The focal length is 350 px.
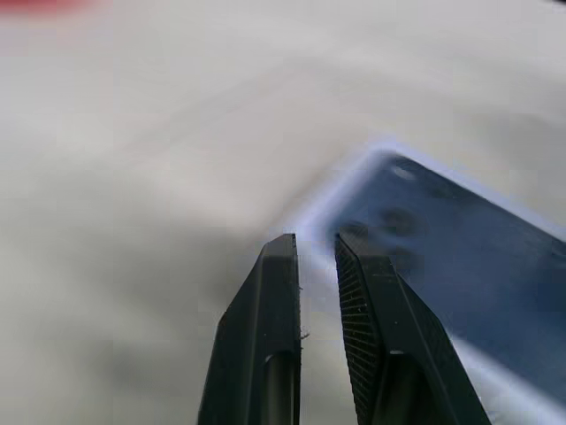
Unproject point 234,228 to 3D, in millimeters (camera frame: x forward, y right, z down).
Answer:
(174, -24, 7)

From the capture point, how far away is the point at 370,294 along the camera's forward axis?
6.7 cm

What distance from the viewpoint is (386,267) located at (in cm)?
7.3

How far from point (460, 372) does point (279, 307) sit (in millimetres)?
33

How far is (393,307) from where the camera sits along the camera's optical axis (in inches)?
2.55

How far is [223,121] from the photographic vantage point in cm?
23.9

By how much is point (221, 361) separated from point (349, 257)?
0.116 ft

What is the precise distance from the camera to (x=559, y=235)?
0.16 m

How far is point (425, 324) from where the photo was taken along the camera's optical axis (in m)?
0.06

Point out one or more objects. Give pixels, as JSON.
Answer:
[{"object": "lid", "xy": [459, 256]}]

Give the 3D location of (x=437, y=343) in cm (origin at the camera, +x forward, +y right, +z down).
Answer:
(6.1, 2.7, 2.3)

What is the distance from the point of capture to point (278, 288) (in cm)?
7.0

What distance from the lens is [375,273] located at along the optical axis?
0.235 feet
